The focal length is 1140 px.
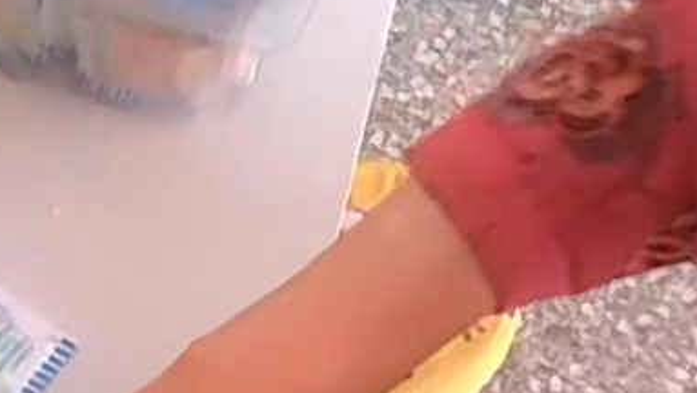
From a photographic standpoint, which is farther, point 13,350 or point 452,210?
point 13,350

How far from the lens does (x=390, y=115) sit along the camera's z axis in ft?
4.567

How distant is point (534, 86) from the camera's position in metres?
0.371

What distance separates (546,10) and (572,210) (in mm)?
1238

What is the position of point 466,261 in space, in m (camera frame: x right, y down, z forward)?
(0.035, 0.020, 0.352)

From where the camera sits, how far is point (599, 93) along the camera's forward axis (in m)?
0.365

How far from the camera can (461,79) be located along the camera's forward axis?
144.7cm

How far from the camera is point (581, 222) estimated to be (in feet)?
1.172

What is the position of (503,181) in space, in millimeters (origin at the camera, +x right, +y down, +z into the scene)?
(47, -5, 357)

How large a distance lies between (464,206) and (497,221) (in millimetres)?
11

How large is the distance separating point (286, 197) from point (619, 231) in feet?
0.749

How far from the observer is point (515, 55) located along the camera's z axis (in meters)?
1.490

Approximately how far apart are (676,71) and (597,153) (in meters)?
0.032

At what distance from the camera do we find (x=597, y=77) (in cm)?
36.8

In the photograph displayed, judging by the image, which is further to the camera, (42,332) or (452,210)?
(42,332)

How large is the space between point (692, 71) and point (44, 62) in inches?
11.28

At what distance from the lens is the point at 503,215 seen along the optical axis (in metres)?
0.354

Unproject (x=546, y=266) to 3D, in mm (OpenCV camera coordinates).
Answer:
(60, 22, 360)

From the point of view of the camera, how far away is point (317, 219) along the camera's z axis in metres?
0.569

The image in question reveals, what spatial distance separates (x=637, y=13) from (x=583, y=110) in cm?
3.5
